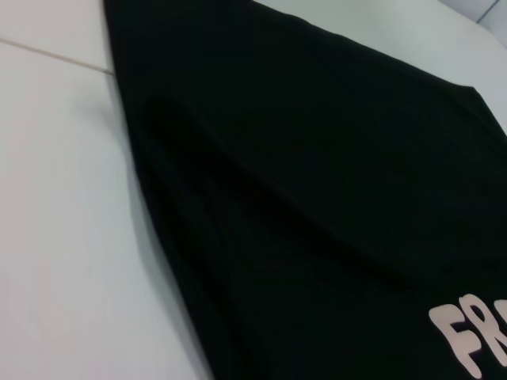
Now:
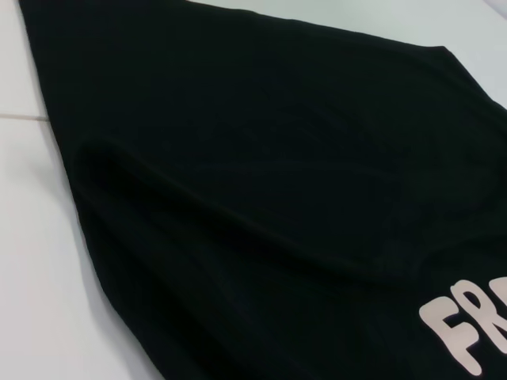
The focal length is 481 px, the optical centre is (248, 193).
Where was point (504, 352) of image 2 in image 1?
[503, 365]
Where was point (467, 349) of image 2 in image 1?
[470, 354]
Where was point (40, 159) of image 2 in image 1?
[103, 105]
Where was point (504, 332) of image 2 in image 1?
[504, 347]
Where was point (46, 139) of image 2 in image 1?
[110, 90]
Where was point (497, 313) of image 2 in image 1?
[499, 330]
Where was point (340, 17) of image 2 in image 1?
[381, 42]
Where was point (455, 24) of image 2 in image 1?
[485, 72]
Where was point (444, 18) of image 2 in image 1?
[475, 65]
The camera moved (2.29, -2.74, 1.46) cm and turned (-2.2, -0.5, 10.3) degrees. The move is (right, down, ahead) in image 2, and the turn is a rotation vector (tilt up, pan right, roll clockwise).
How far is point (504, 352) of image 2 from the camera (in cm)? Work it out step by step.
Same point in image 1: (503, 365)
Lens distortion: small
Corrected for the turn = (503, 365) rotated by (2.2, 0.5, -10.3) degrees = (530, 297)
Parallax in y = 297 - 352 = -55 px
Pixels from centre = 297 - 193 = 104 px
Depth = (focal length × move down - pixels from centre × move ahead) / parallax = (481 × (-2.74) - 104 × 1.46) / (-55) = (-1317.94 - 151.84) / (-55) = -1469.78 / (-55) = 26.7 cm
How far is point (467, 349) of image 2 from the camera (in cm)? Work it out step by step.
Same point in image 1: (470, 354)
Lens distortion: small
Corrected for the turn = (470, 354) rotated by (2.2, 0.5, -10.3) degrees = (496, 292)
Parallax in y = 292 - 349 = -57 px
Pixels from centre = 292 - 193 = 99 px
Depth = (focal length × move down - pixels from centre × move ahead) / parallax = (481 × (-2.74) - 99 × 1.46) / (-57) = (-1317.94 - 144.54) / (-57) = -1462.48 / (-57) = 25.7 cm
